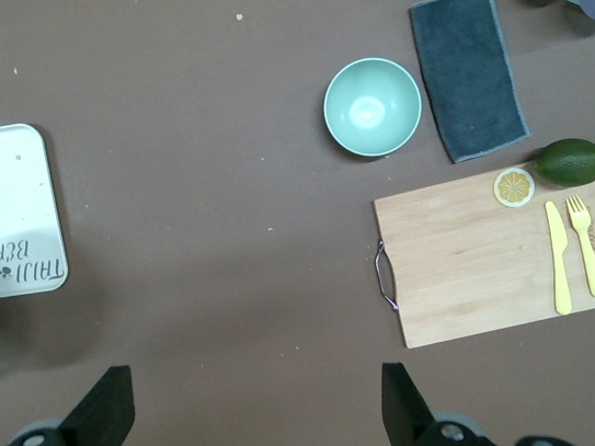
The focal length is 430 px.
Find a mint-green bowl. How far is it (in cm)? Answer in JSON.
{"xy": [373, 105], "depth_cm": 61.8}
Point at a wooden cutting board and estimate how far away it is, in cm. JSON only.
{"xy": [470, 258], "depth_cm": 63.7}
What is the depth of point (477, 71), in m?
0.616
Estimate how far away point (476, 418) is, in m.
0.667
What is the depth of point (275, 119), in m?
0.640
